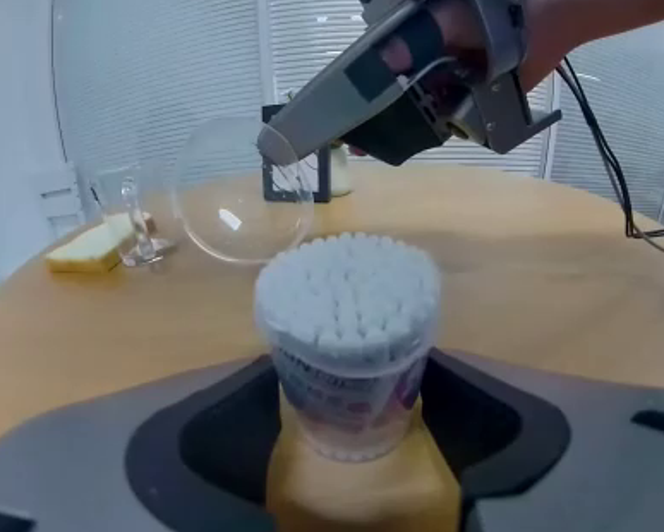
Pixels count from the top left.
Prompt: Give the 3D distance separating the spot at (283, 443) and the spot at (491, 42). Measure in cm. Round it. Just the number.
Response: 19

Prompt: How far is the spot at (565, 91) located from the uncapped cotton swab container at pixel (347, 328), in cm? Round it. Just the number.
Response: 128

Prompt: Camera-to-uncapped cotton swab container at pixel (347, 328) range, in cm? Round it. Just the number.
Response: 6

